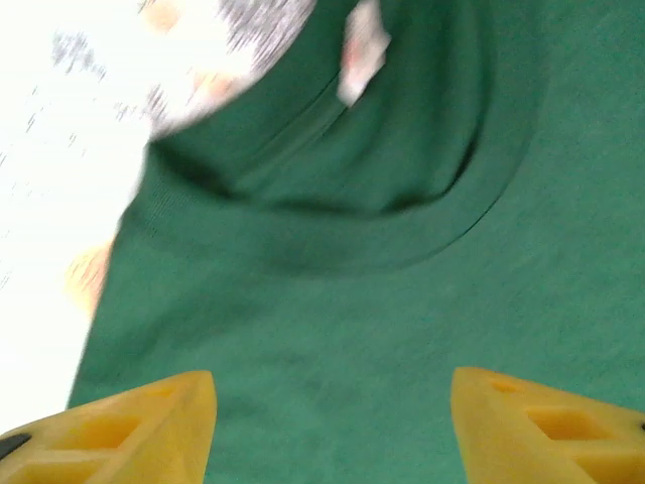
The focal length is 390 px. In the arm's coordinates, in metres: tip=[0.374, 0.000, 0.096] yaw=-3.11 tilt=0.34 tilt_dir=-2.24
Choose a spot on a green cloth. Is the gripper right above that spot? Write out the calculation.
Green cloth: at (318, 252)
Where the gripper would land: (290, 285)
Offset right in the picture ≈ 0.012 m
Offset up in the picture ≈ 0.014 m
Picture right, in the arm's axes = (cos(yaw), sin(yaw)) = (cos(-3.11), sin(-3.11)) = (-1.000, -0.032)
Picture up, in the arm's axes = (-sin(yaw), cos(yaw)) = (0.032, -1.000)
Move = offset right × picture right + offset up × picture up = 0.012 × (-1.000, -0.032) + 0.014 × (0.032, -1.000) = (-0.012, -0.014) m
Target = tip + move = (0.374, 0.000) + (-0.012, -0.014) = (0.362, -0.014) m
Length of the move = √((-0.012)² + (-0.014)²) = 0.018 m
Lined up (within 0.02 m)? 0.018 < 0.02, so yes
